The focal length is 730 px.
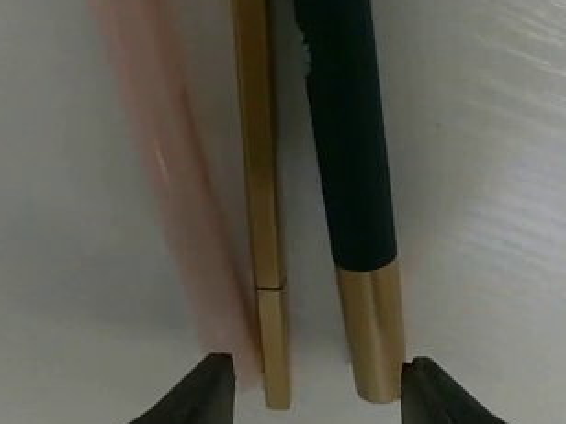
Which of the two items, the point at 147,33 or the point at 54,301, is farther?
the point at 54,301

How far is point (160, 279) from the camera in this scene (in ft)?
0.556

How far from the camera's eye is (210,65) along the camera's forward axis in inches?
5.51

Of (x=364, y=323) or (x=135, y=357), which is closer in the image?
(x=364, y=323)

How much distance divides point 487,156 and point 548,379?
64 millimetres

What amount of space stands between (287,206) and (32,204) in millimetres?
57

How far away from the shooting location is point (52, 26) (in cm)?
14.0

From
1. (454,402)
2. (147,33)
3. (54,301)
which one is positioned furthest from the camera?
(54,301)

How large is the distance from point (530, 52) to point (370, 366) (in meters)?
0.076

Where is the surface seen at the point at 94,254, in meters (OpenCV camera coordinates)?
(-0.043, 0.010, 0.168)

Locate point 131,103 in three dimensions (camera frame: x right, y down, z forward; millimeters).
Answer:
(-29, -20, 142)

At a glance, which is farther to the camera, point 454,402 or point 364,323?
point 364,323

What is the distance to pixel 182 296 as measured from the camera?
0.171 meters

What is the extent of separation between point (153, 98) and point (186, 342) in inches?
2.59

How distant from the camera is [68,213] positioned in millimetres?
163

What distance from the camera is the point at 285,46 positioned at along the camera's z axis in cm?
13.6

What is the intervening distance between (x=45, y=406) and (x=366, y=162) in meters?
0.119

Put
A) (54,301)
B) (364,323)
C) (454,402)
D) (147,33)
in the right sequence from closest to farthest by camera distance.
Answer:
(454,402) < (147,33) < (364,323) < (54,301)

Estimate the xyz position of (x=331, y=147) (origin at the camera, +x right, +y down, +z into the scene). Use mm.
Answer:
(9, -12, 135)

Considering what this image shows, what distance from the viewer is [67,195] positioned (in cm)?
16.0

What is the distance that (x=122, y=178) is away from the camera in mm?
156

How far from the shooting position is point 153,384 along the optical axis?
18.8cm

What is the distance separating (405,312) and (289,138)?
0.050 meters
